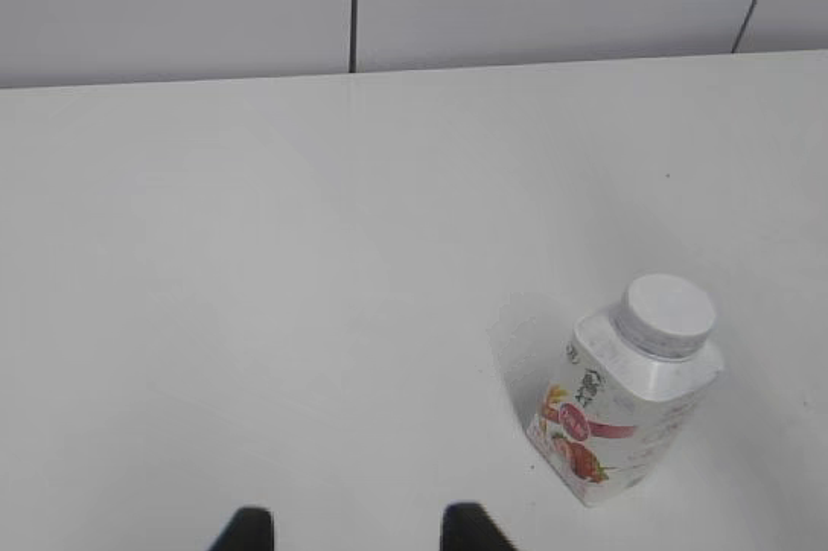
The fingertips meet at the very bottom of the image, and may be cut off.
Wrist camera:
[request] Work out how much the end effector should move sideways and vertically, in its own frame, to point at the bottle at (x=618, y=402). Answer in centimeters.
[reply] It's 11.6 cm to the right and 6.9 cm down in the gripper's frame.
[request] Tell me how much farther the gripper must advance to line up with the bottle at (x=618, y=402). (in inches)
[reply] Around 7.6 in to go.
